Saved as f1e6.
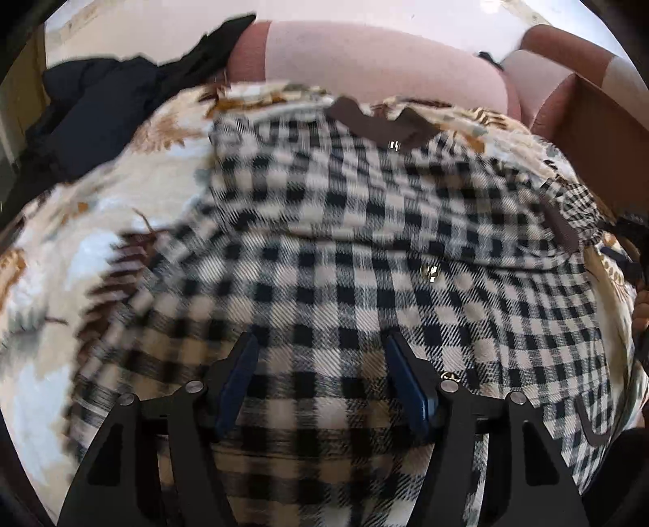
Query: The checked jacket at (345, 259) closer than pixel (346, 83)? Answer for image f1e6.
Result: yes
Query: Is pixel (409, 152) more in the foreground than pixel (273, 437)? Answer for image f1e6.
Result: no
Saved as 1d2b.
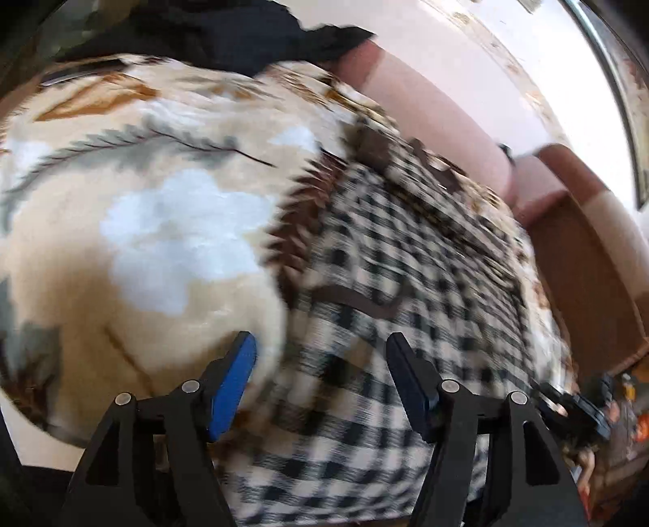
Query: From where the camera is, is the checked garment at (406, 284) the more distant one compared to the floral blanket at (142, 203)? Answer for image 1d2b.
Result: yes
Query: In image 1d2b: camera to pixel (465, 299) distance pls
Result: The depth is 0.239 m.
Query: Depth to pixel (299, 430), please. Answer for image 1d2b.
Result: Roughly 0.098 m.
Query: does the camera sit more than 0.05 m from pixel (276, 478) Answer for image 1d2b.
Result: yes
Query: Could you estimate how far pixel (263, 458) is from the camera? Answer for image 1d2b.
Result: Estimated at 0.086 m.
